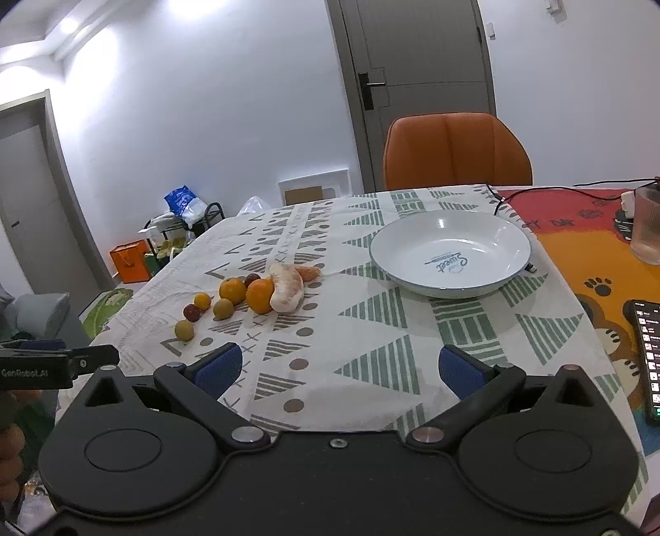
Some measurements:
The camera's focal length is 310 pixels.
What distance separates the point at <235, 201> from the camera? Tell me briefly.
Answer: Estimated at 2.018 m.
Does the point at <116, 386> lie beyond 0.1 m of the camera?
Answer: No
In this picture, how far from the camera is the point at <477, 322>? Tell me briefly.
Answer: About 0.290 m.
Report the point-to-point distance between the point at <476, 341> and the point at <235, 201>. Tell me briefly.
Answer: The distance is about 2.024 m.
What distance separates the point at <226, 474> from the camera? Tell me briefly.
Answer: I'd say 0.044 m.
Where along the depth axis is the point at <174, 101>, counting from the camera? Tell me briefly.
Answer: It's 1.658 m away.
